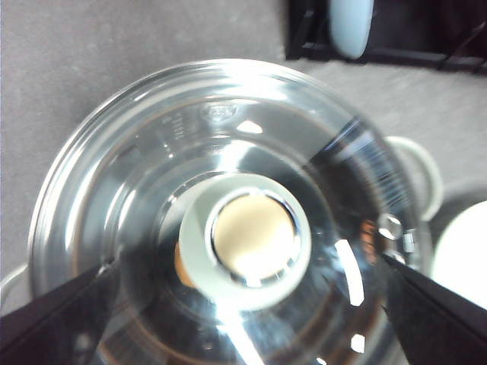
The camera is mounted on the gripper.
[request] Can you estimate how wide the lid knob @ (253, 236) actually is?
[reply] 3.9 centimetres
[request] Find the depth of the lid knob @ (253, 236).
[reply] 16.2 centimetres
